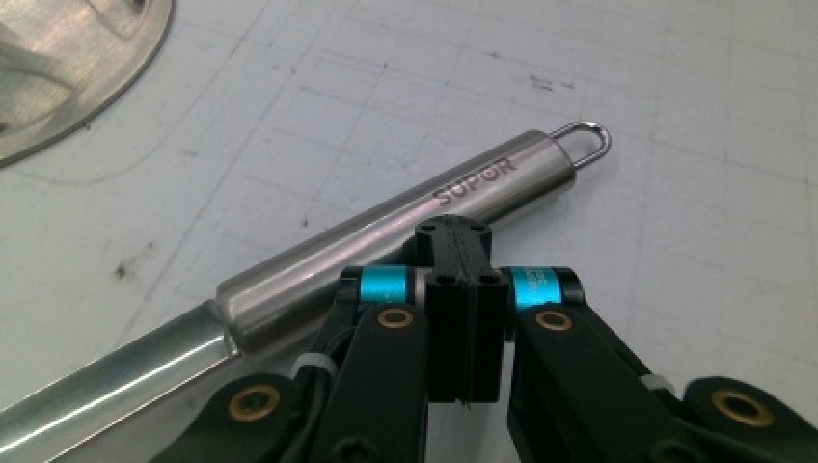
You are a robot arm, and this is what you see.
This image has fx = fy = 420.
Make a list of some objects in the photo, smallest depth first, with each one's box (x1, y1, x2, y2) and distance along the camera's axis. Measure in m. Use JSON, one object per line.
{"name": "round metal object", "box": [712, 390, 774, 428], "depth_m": 0.060}
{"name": "round metal object", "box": [228, 384, 280, 422], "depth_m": 0.061}
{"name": "round metal object", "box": [378, 309, 413, 330], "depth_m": 0.076}
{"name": "round metal object", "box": [536, 311, 573, 332], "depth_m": 0.078}
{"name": "stainless steel utensil", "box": [0, 122, 612, 461], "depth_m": 0.093}
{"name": "round metal object", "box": [0, 0, 174, 166], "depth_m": 0.148}

